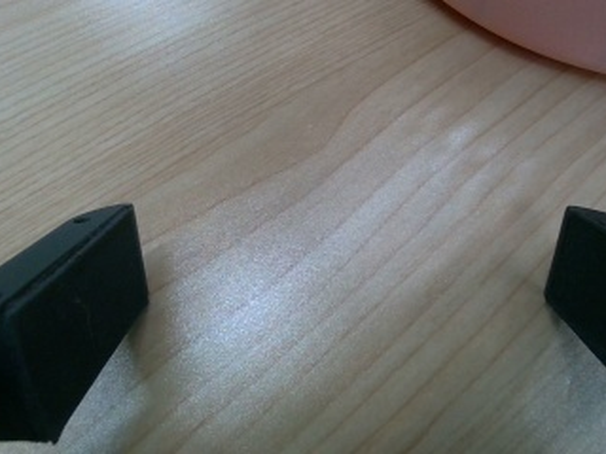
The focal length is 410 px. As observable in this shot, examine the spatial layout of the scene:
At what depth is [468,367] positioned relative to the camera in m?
0.092

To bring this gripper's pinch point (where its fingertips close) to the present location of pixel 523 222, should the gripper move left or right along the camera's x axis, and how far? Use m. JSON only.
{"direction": "right", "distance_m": 0.044}

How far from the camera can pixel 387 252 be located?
10.4 centimetres

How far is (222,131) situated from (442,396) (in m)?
0.089

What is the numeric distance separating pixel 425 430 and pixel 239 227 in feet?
0.212

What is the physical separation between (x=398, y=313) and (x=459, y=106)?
6.5cm

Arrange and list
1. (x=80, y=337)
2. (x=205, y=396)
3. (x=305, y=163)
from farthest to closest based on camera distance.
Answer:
(x=305, y=163), (x=205, y=396), (x=80, y=337)

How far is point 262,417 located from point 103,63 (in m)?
0.113

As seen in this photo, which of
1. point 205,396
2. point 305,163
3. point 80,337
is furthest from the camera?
point 305,163

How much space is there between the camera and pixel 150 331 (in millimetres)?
98

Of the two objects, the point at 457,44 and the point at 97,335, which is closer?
the point at 97,335

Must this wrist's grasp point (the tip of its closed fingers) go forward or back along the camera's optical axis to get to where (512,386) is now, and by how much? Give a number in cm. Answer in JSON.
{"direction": "back", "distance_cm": 2.0}

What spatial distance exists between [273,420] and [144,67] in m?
0.108

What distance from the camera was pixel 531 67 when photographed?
0.125m

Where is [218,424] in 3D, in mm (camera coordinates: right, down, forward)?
(-18, 43, 90)

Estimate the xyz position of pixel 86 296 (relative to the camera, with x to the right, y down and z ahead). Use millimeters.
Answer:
(-35, 11, 69)

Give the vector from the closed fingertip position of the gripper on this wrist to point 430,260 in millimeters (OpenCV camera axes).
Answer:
(18, 6, -8)

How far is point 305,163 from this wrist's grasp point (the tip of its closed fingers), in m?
0.024

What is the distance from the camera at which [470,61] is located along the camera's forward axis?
12.6 centimetres

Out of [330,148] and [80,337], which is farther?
[330,148]

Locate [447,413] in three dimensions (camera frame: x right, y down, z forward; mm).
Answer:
(32, 41, 89)

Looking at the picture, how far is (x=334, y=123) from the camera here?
0.119 m

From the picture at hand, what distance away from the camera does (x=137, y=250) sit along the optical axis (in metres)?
0.083

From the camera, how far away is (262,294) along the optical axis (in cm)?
10.1

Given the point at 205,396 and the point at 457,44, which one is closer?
the point at 205,396

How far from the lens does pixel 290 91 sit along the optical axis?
124 millimetres

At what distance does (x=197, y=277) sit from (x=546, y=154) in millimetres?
101
